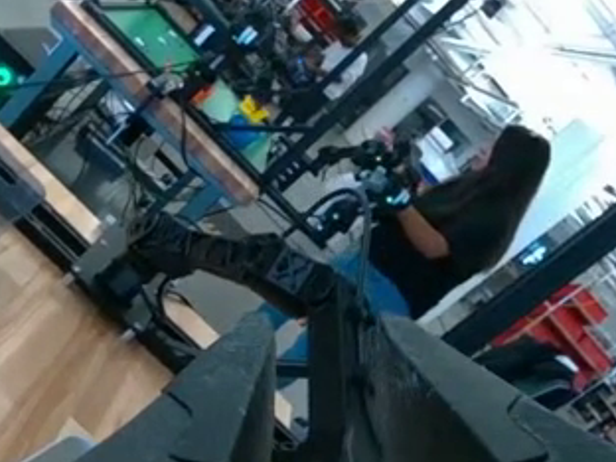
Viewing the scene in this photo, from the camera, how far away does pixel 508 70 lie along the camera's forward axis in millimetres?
5048

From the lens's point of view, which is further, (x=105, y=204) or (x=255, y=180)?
(x=105, y=204)

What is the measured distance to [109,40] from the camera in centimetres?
176.0

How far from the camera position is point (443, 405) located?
75 millimetres

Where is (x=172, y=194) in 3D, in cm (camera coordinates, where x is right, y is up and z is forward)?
(-62.8, 16.8, 292.7)

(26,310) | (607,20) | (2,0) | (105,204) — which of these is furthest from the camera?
(607,20)

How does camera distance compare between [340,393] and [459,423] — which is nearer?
[459,423]

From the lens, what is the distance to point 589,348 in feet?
16.047

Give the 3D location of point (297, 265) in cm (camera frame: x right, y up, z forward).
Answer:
(-1.1, -3.1, 57.5)

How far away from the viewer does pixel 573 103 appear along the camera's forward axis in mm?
4997

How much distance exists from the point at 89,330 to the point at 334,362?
415 mm

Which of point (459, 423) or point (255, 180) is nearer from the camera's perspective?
point (459, 423)

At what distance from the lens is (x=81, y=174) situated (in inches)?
108.56

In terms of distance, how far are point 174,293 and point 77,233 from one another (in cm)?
19.4

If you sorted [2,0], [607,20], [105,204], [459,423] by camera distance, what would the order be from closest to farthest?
1. [459,423]
2. [105,204]
3. [2,0]
4. [607,20]

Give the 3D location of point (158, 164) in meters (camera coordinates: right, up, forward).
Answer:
(-0.726, 0.320, 3.065)

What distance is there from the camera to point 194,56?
2.485 m

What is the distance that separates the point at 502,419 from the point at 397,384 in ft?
0.080

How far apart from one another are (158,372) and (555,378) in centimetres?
175.1

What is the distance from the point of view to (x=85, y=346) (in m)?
0.754

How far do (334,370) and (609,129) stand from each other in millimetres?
5055

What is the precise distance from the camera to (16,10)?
12.296 ft

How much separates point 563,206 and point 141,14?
12.519ft
